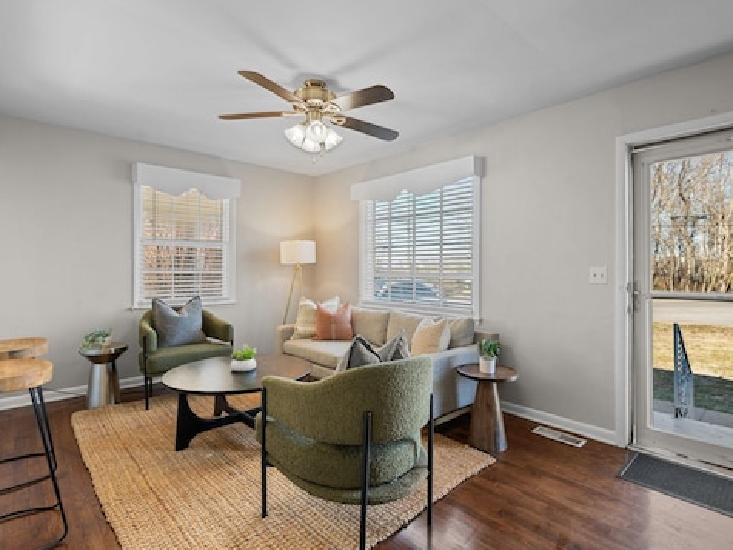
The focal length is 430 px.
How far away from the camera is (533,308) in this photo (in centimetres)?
339

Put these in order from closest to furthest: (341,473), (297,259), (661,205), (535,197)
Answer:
(341,473)
(661,205)
(535,197)
(297,259)

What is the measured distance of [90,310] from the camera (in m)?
4.11

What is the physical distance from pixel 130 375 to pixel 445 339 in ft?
10.3

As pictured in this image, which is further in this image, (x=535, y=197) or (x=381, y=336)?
(x=381, y=336)

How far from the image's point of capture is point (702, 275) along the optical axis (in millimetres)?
2637

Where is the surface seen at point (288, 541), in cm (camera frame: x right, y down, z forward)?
(-34, 116, 191)

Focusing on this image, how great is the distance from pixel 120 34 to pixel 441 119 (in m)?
2.31

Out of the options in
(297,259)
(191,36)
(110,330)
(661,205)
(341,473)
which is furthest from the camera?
(297,259)

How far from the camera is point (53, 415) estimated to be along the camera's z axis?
11.6 ft

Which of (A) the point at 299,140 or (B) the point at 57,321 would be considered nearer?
(A) the point at 299,140

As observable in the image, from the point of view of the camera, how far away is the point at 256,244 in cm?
517

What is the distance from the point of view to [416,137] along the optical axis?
4090 millimetres

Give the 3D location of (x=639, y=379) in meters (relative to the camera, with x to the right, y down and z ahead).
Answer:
(1.87, 0.71, 2.90)

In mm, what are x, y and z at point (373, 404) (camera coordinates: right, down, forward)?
(30, 505, 1689)

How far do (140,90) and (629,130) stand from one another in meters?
3.39

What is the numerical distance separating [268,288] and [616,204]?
383 cm

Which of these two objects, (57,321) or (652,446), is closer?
(652,446)

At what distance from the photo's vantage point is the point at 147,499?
7.42ft

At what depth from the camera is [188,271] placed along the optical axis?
15.5 feet

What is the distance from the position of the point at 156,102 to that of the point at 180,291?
2.06 meters

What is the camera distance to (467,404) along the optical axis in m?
3.32

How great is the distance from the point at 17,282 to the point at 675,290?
201 inches
